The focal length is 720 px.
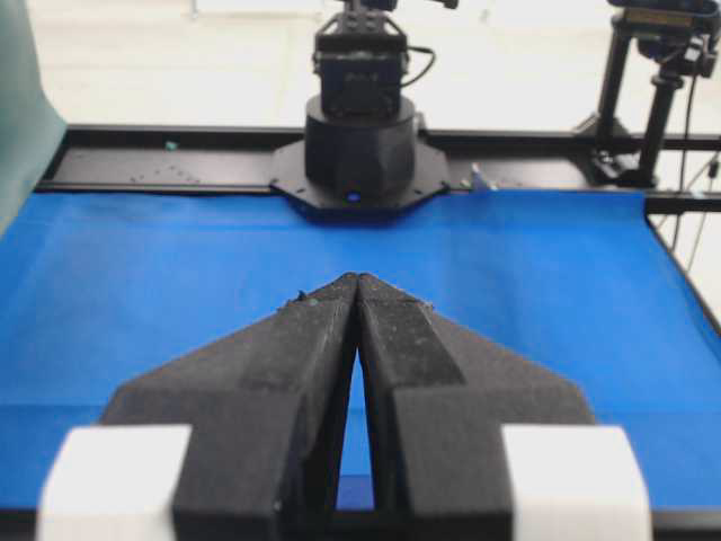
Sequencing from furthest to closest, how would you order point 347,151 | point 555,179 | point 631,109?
1. point 631,109
2. point 555,179
3. point 347,151

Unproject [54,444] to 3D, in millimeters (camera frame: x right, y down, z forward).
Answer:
(-198, 121, 482)

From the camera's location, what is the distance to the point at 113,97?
7.562 feet

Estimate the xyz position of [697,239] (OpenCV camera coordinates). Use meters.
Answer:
(0.344, -0.026, 0.702)

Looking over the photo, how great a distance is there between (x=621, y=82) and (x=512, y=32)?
2.12 m

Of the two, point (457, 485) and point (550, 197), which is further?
point (550, 197)

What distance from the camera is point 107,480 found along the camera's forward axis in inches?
3.03

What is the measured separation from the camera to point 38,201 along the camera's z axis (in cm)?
76.3

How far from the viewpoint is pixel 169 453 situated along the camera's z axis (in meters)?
0.08

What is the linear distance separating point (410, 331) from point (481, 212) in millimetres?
640

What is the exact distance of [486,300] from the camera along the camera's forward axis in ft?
2.05

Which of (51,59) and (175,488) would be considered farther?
(51,59)

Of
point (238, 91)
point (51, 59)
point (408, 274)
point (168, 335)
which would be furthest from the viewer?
point (51, 59)

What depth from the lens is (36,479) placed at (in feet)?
1.50

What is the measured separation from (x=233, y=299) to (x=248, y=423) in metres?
0.54

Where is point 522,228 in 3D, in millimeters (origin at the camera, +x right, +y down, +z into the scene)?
(177, -38, 728)

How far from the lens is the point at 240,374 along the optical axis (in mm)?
98

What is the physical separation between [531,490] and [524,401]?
0.02 meters

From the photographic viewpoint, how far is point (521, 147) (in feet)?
2.94

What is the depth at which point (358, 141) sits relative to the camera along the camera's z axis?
2.348 feet

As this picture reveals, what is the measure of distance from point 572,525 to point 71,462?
2.14 inches

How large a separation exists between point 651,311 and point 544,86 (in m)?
1.86
